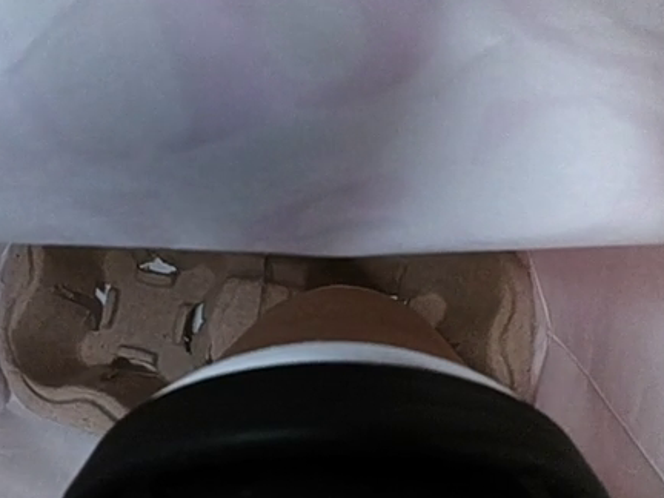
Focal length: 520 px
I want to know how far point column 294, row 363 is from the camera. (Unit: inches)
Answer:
2.5 in
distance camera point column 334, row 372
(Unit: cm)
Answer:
6.2 cm
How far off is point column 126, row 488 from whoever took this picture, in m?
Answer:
0.058 m
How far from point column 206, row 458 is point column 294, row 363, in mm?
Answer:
16 mm
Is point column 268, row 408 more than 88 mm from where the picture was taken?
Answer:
No
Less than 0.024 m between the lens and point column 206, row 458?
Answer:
No
